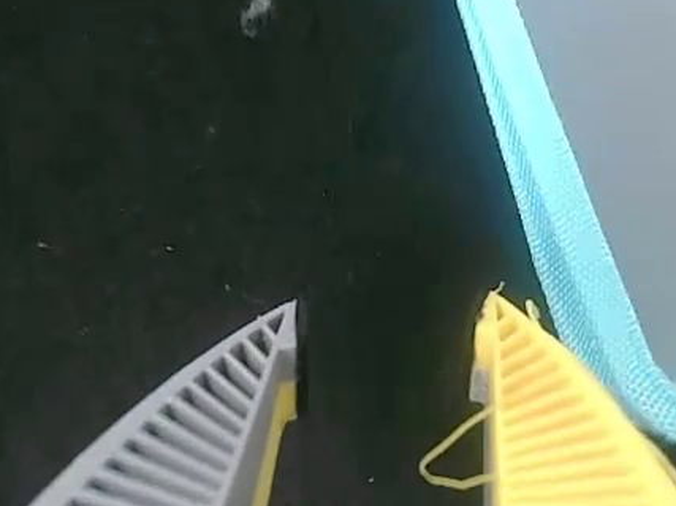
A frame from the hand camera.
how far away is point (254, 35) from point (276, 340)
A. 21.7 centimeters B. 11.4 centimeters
B. 11.4 centimeters
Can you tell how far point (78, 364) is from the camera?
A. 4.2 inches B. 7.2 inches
B. 7.2 inches
